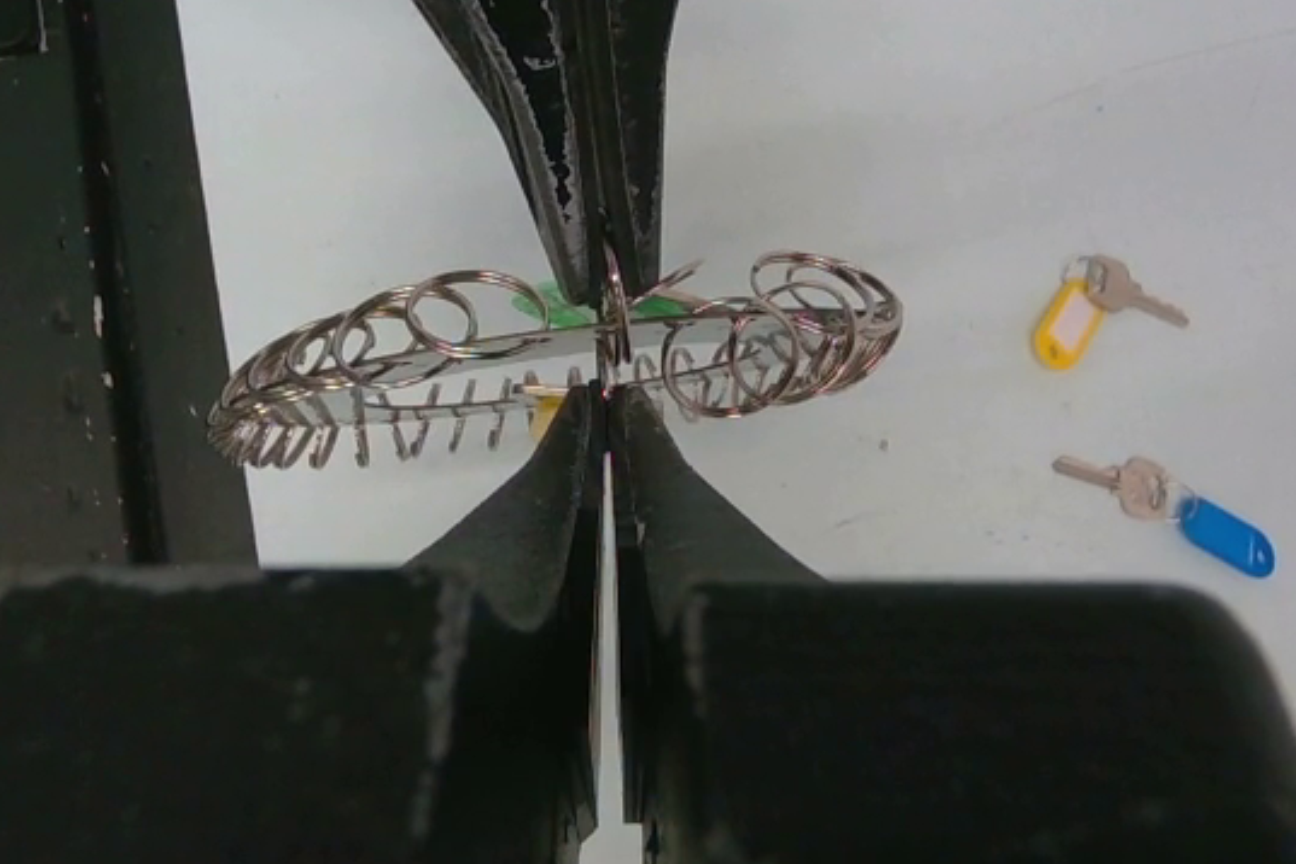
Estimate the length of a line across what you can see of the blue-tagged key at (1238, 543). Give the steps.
True span ≈ 4.6 cm
Edges: (1179, 511), (1272, 562)
Span in pixels = √((1272 - 1179)² + (562 - 511)²) = 106 px
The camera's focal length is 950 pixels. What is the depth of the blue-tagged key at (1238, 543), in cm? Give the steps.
Depth = focal length × true span / span in pixels = 950 × 4.6 / 106 = 41.2 cm
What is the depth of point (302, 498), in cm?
35.2
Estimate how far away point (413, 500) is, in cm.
35.8
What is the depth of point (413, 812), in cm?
3.0
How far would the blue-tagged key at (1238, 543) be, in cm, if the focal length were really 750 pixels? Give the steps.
Depth = focal length × true span / span in pixels = 750 × 4.6 / 106 = 32.5 cm
